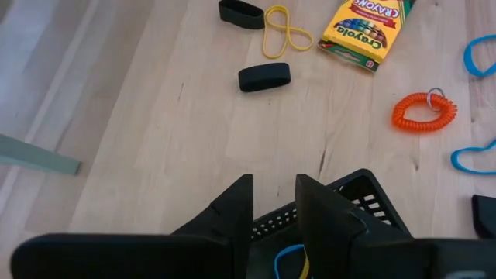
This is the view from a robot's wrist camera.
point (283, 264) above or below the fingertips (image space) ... below
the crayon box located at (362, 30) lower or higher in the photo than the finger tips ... higher
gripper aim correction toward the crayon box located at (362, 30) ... right by 4.4 in / up by 3.0 in
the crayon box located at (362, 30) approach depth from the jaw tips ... 8.0 in
